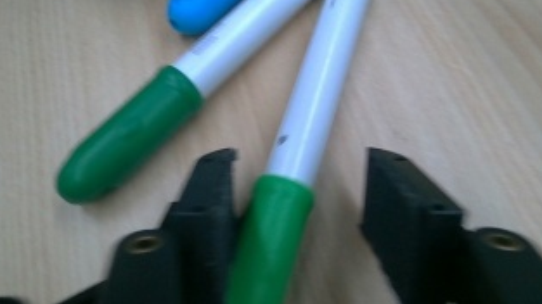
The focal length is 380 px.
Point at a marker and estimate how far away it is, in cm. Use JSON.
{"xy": [111, 154], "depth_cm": 10.2}
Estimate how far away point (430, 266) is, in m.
0.07
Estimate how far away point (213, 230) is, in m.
0.07
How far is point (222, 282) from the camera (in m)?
0.07
